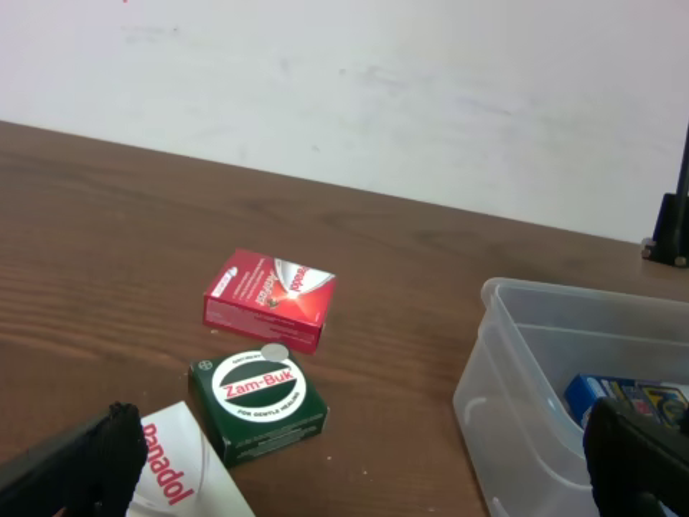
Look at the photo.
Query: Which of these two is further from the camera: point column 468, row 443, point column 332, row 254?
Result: point column 332, row 254
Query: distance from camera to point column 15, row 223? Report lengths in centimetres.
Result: about 40 cm
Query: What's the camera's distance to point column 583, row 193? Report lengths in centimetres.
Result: about 63 cm
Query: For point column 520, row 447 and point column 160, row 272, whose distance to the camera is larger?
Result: point column 160, row 272
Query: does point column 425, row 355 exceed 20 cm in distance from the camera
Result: yep
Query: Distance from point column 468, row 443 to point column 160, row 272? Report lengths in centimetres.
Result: about 27 cm
